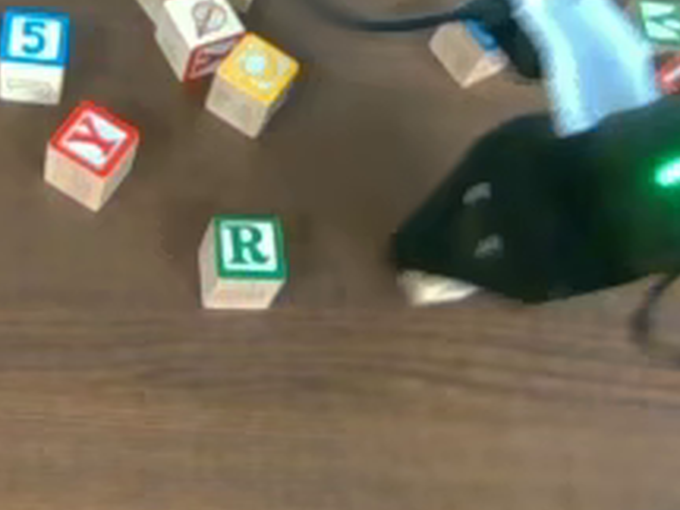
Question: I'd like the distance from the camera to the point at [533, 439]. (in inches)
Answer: I'd say 18.5 inches.

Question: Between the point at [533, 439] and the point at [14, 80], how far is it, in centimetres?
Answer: It comes to 28.2 centimetres.

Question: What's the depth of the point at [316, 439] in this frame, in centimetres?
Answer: 43.8 centimetres from the camera.

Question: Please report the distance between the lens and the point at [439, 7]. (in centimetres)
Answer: Approximately 56.9 centimetres.

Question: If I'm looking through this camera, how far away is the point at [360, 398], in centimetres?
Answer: Approximately 45.3 centimetres.

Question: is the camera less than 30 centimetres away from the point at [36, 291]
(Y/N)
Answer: N

